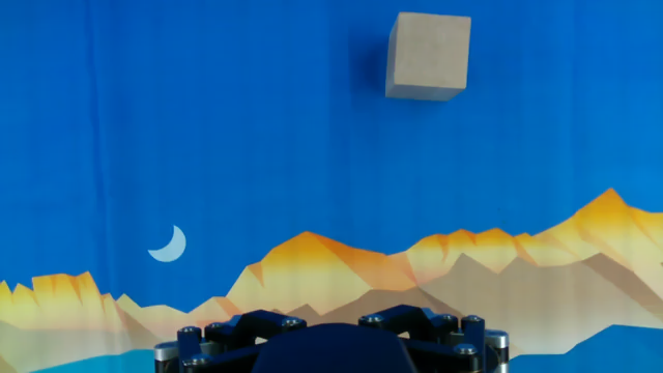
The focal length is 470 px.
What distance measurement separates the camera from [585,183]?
1.473 feet

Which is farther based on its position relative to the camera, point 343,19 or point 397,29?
point 343,19

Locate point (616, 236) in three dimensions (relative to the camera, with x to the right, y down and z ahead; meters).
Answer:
(0.270, 0.042, 0.450)

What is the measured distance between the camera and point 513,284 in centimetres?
45.1

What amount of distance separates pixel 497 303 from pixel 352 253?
0.484ft

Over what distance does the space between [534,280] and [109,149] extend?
0.423m

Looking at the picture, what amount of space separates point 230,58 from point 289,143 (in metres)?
0.097

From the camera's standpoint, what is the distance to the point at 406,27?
38.5 cm

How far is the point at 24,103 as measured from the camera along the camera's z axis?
17.39 inches

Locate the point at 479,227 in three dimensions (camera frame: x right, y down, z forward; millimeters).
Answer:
(138, 33, 449)

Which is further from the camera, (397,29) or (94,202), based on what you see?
(94,202)

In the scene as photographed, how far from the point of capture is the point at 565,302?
452 millimetres

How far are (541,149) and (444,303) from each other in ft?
0.567

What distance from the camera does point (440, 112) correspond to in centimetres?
44.6

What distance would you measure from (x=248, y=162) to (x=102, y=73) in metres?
0.160

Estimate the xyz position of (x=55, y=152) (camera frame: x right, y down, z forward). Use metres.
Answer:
(-0.264, -0.038, 0.443)

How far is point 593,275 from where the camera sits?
1.480ft

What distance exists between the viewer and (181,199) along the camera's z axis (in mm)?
446

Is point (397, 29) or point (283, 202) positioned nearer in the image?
point (397, 29)

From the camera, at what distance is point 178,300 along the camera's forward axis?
448mm

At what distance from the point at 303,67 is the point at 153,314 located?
0.274 meters
